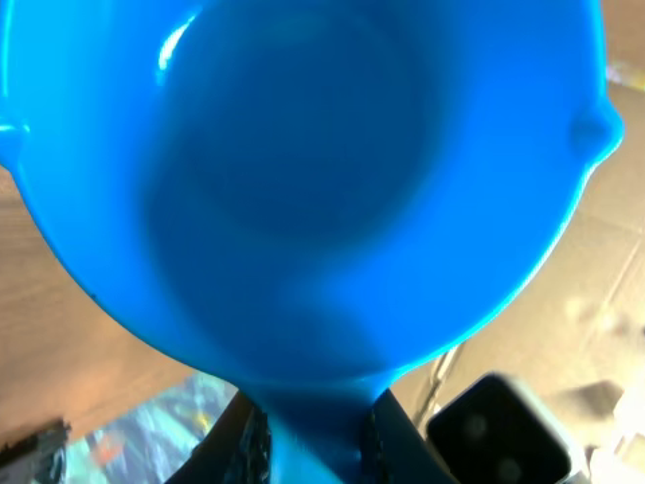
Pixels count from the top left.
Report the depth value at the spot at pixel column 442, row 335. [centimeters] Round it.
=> 8 cm or so.
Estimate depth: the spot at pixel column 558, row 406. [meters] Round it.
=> Around 0.77 m.
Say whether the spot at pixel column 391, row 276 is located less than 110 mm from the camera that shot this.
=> yes
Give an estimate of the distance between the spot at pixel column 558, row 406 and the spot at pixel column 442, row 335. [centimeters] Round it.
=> Roughly 85 cm in a straight line.
